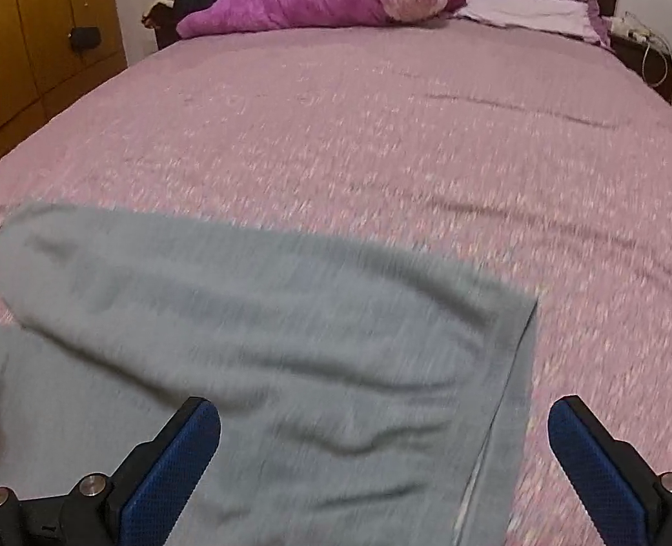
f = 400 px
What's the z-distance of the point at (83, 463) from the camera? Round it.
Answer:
20 cm
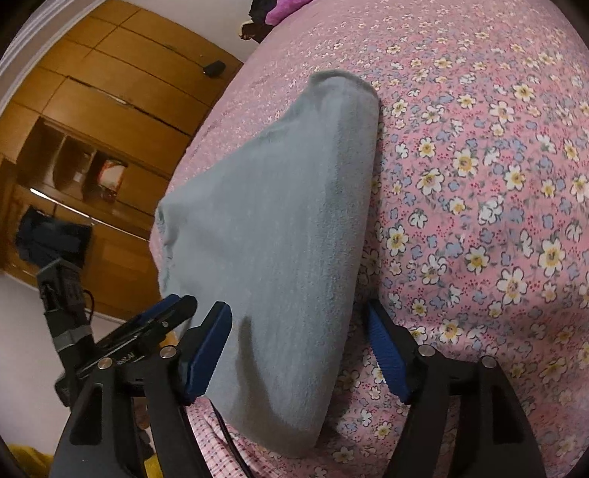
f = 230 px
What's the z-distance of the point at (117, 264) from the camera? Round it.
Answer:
174 cm
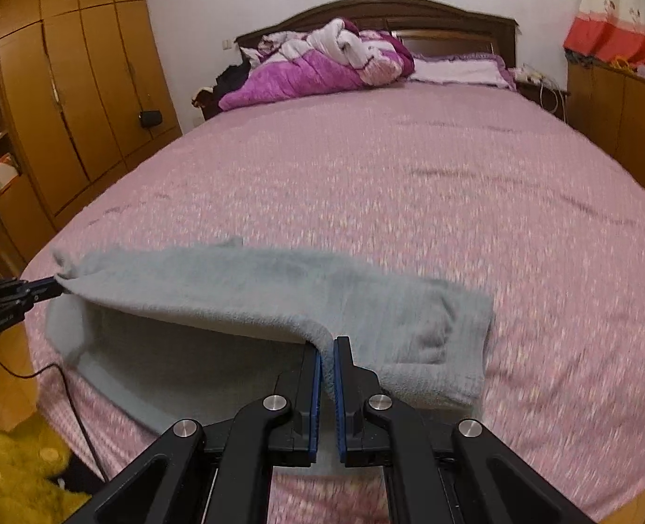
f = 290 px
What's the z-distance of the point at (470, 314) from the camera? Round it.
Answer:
18 cm
